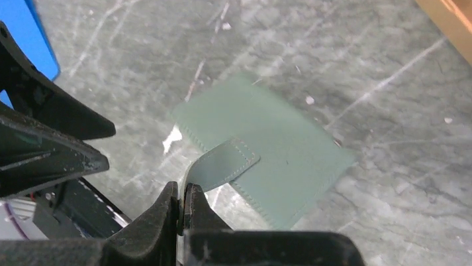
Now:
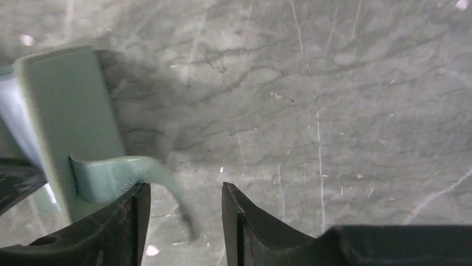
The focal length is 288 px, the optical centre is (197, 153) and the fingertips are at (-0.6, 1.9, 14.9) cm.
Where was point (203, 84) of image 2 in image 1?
[411, 200]
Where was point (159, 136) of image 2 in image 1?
[352, 207]
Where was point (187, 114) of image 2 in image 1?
[384, 209]
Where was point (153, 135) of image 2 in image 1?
[348, 204]
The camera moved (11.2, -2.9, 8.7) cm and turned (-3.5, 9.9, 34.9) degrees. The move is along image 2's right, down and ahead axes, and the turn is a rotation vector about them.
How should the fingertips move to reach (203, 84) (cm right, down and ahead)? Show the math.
In image 1: (411, 200)
Lens distortion: small
Corrected for the turn = (411, 200) rotated by (3.5, -9.9, -34.9) degrees = (330, 75)
Parallax in x = 330 - 203 = 127 px
Pixels from centre = 330 - 197 = 133 px
Depth = (focal length * move right - pixels from centre * move ahead) / parallax = (288 * 11.2 - 133 * 8.7) / 127 = (3225.6 - 1157.1) / 127 = 2068.5 / 127 = 16.3 cm
Right of the camera = (x - centre x) * depth / focal length = (203 - 197) * 16.3 / 288 = 0.3 cm
Down from the camera = (y - centre y) * depth / focal length = (84 - 153) * 16.3 / 288 = -3.9 cm
From the fingertips = (right, down, depth) - fingertips = (0.3, -3.9, 16.3) - (-0.6, 1.9, 14.9) = (0.9, -5.8, 1.4) cm
Would the fingertips close on that exact spot? no
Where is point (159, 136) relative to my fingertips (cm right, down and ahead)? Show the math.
In image 1: (352, 207)
Lens distortion: small
Corrected for the turn = (352, 207) rotated by (3.5, -9.9, -34.9) degrees = (293, 110)
Parallax in x = 293 - 159 = 134 px
Pixels from centre = 293 - 197 = 96 px
Depth = (focal length * move right - pixels from centre * move ahead) / parallax = (288 * 11.2 - 96 * 8.7) / 134 = (3225.6 - 835.2) / 134 = 2390.4 / 134 = 17.8 cm
Right of the camera = (x - centre x) * depth / focal length = (159 - 197) * 17.8 / 288 = -2.3 cm
Down from the camera = (y - centre y) * depth / focal length = (136 - 153) * 17.8 / 288 = -1.1 cm
From the fingertips = (right, down, depth) - fingertips = (-2.3, -1.1, 17.8) - (-0.6, 1.9, 14.9) = (-1.7, -3.0, 2.9) cm
Would the fingertips close on that exact spot? no
